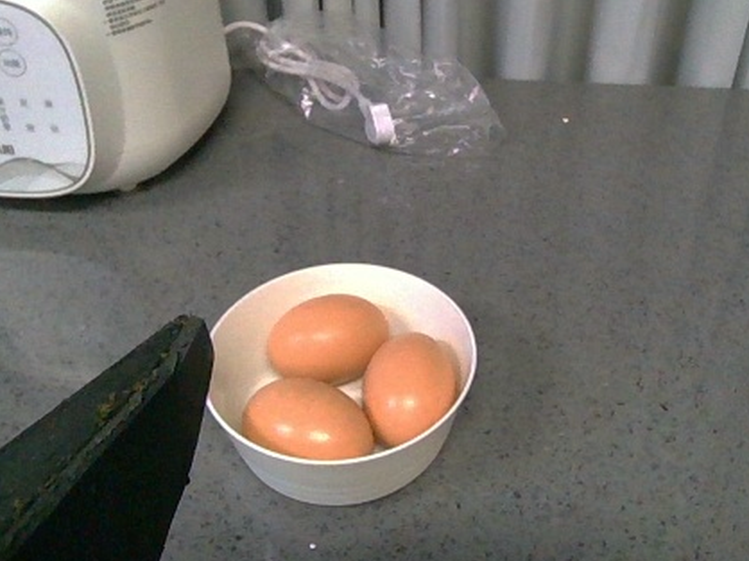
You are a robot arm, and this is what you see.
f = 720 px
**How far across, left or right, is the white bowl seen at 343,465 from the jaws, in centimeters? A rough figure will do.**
The side offset from the fingertips to the white bowl seen at 343,465 works out to 4 cm to the left.

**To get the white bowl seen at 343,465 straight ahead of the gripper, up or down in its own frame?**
For pointing at the white bowl seen at 343,465, the required vertical shift in the gripper frame is down.

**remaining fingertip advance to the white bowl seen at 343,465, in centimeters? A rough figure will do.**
Counting only the direction the gripper points, the white bowl seen at 343,465 is ahead of the jaw tips by 10 cm.

